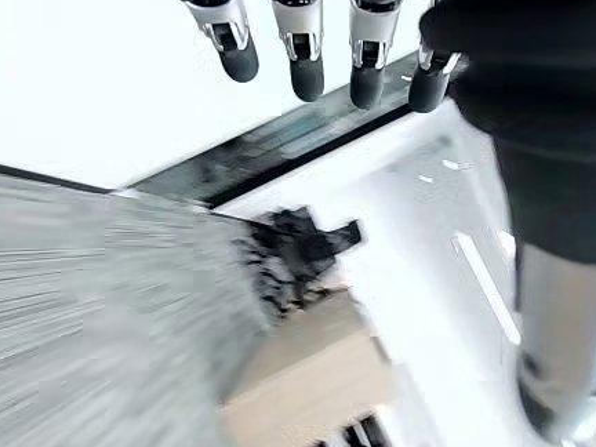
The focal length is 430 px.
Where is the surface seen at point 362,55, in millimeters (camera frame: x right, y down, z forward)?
(25, -65, 164)

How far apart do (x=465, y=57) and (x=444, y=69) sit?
99 millimetres

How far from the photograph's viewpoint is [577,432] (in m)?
0.084

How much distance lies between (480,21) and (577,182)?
0.025 metres

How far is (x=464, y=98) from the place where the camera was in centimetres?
6.5

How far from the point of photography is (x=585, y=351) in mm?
69

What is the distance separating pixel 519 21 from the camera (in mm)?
50

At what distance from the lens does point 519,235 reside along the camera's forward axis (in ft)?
0.226

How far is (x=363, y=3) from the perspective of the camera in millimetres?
134

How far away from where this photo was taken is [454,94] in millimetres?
69

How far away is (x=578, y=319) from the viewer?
0.218 ft

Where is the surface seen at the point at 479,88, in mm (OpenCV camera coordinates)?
(27, -20, 61)

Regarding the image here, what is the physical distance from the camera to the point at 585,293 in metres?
0.063

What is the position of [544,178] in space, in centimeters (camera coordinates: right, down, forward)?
(3.4, -0.6, 5.7)
